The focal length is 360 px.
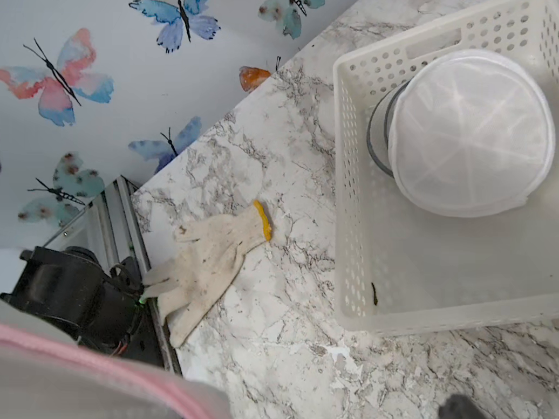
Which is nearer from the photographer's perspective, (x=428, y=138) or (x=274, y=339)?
(x=428, y=138)

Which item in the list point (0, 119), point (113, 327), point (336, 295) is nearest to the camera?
point (336, 295)

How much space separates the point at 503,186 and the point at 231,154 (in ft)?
1.366

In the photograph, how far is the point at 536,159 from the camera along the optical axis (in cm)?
31.2

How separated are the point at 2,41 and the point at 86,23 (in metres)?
0.111

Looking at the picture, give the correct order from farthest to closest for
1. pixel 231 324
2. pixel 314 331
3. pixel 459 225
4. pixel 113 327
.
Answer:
pixel 113 327
pixel 231 324
pixel 314 331
pixel 459 225

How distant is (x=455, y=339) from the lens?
0.318 m

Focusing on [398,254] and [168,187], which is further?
[168,187]

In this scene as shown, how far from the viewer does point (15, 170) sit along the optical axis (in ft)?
2.209

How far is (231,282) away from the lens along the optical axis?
482mm

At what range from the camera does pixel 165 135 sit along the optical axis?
2.451 ft

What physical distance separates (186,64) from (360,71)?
14.10 inches

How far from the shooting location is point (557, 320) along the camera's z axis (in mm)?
285

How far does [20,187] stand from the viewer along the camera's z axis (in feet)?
2.272

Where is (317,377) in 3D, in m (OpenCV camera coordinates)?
(0.041, 0.161, 0.367)

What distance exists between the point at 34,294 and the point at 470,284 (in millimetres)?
436

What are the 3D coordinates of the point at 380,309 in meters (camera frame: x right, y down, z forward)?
(0.106, 0.097, 0.363)

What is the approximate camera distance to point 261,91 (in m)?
0.669

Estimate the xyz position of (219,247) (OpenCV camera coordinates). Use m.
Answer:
(-0.078, 0.050, 0.512)

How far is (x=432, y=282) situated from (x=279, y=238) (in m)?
0.206

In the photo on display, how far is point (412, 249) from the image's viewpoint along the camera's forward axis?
37.6 centimetres

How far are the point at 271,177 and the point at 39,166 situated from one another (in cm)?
42.7

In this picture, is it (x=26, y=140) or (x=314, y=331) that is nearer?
(x=314, y=331)
